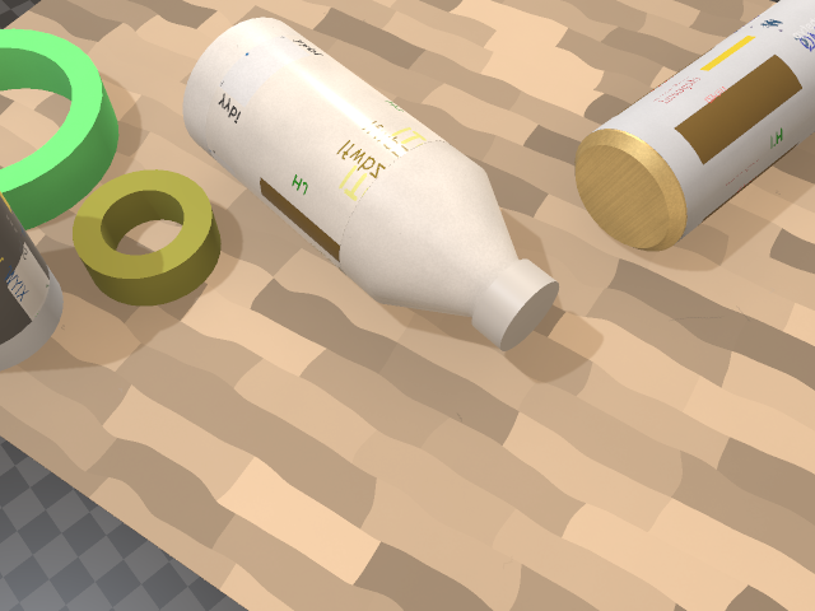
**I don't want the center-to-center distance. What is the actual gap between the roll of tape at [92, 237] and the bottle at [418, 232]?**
1.2 centimetres

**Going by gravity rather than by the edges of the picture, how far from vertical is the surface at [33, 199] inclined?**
0°

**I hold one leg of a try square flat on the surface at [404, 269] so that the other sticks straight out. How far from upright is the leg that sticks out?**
67°

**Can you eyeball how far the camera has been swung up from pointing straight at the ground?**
32°

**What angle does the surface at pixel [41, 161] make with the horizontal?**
0°

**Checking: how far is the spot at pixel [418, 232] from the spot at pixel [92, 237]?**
13.1 centimetres

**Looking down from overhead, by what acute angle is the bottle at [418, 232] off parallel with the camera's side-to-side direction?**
46°

